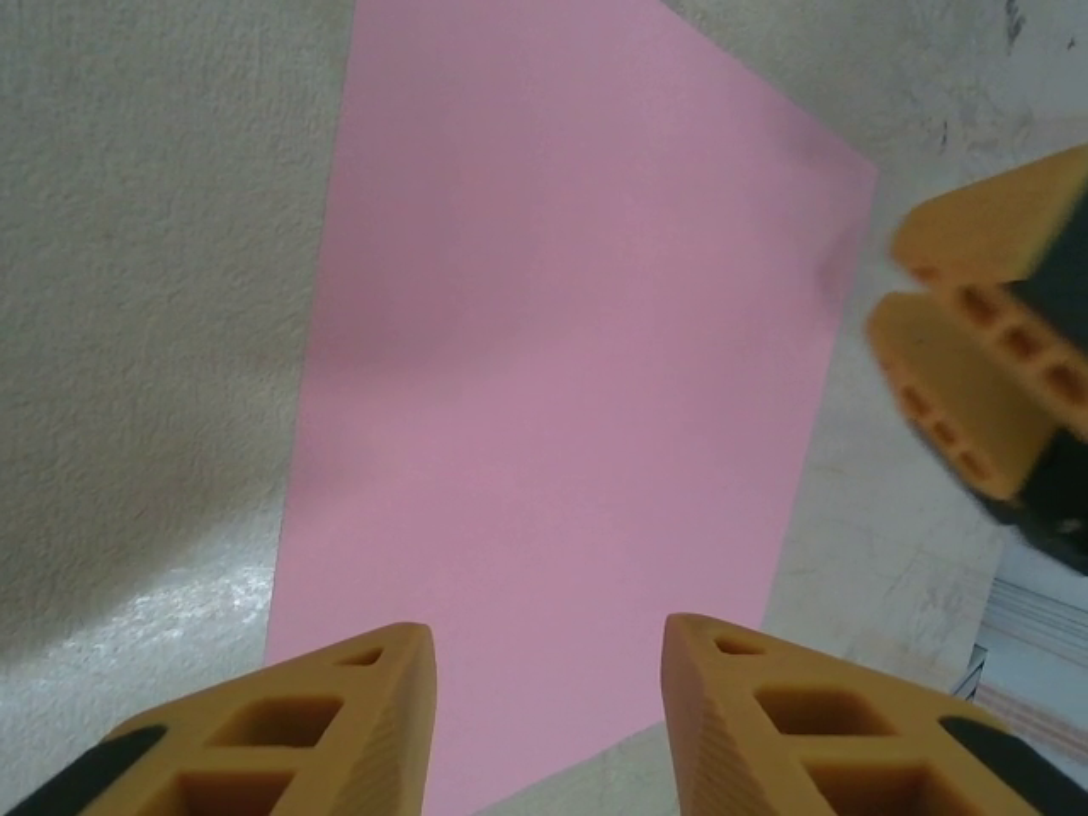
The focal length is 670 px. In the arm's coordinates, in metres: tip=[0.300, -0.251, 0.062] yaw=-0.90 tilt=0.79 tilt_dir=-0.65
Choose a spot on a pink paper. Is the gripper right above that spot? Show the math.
Pink paper: pixel (590, 247)
Spot straight below the gripper: (376, 537)
Gap right in the picture ≈ 0.055 m
Gap up in the picture ≈ 0.052 m
Picture right, in the arm's axes = (cos(yaw), sin(yaw)) = (cos(-0.90), sin(-0.90)) = (0.622, -0.783)
Picture up, in the arm's axes = (-sin(yaw), cos(yaw)) = (0.783, 0.622)
Move = gap right × picture right + gap up × picture up = 0.055 × (0.622, -0.783) + 0.052 × (0.783, 0.622) = (0.075, -0.011) m
Goal = tip + move = (0.300, -0.251) + (0.075, -0.011) = (0.375, -0.262) m
Distance to move = √(0.075² + (-0.011)²) = 0.076 m
Lined up (within 0.02 m)? 0.076 ≥ 0.02, so no
